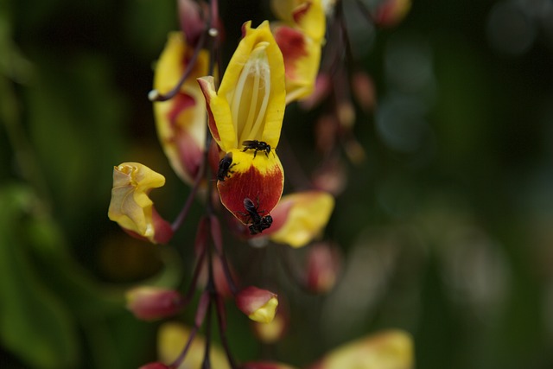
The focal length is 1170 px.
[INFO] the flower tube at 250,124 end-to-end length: 4.3 cm
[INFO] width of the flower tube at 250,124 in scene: 1.5 cm
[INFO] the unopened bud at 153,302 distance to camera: 29.8 cm
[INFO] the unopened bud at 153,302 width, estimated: 0.8 cm
